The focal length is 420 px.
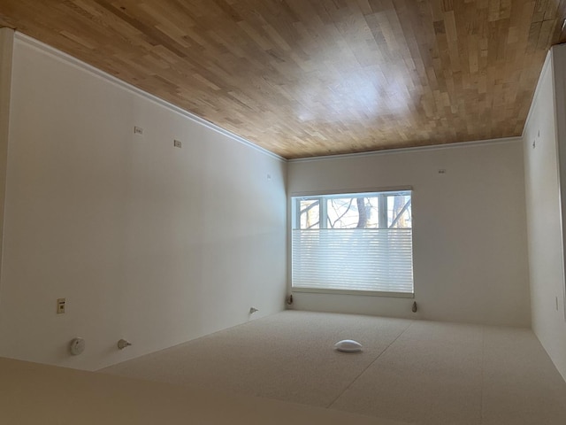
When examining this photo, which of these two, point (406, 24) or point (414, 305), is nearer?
point (406, 24)

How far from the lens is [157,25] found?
2895 millimetres

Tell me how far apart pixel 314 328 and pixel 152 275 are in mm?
2234

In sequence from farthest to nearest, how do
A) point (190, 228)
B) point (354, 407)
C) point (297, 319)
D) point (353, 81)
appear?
1. point (297, 319)
2. point (190, 228)
3. point (353, 81)
4. point (354, 407)

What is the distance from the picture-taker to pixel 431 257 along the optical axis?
20.7ft

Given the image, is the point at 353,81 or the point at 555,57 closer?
the point at 555,57

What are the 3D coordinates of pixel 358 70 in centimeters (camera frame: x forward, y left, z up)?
(360, -65, 123)

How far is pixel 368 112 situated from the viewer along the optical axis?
4.76m

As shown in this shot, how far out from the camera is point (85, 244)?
3.50 m

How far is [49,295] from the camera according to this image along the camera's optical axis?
3.17 m

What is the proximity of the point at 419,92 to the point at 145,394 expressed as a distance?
12.0ft

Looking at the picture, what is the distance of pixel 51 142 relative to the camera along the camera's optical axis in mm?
3256

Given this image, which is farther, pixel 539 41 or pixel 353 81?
pixel 353 81

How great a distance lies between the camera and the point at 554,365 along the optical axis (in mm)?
3699

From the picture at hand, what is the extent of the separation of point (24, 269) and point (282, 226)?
453 centimetres

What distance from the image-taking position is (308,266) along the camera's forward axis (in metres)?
7.11

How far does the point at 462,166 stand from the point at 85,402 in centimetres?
594

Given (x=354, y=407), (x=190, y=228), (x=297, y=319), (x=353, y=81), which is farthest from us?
(x=297, y=319)

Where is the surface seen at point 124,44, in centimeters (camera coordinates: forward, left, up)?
(319, 121, 128)

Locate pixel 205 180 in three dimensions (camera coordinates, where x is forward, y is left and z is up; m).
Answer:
(5.11, 0.95, 0.40)

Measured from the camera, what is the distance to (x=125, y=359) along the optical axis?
151 inches

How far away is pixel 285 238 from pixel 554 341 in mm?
4308

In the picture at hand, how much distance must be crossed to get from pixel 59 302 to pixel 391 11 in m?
3.21
